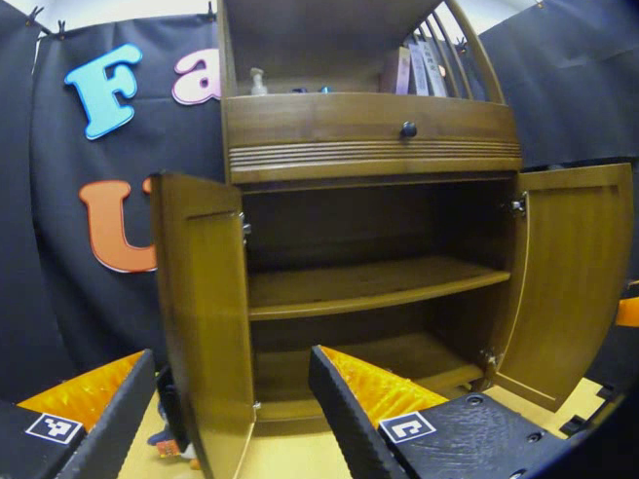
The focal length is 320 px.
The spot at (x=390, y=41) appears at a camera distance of 73.2 centimetres.
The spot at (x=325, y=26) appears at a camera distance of 64.7 centimetres.
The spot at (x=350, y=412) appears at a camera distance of 9.8 centimetres.
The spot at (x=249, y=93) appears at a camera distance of 70.6 centimetres.
